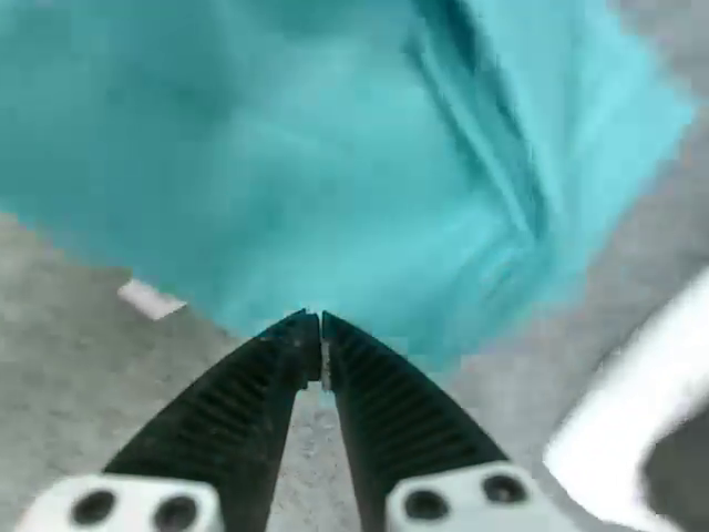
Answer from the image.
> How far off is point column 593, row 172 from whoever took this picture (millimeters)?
144 mm
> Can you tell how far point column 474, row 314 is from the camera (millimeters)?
162 mm
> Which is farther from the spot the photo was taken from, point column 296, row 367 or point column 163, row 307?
point column 163, row 307
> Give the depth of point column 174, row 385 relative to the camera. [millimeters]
178 mm
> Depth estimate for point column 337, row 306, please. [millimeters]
164 mm
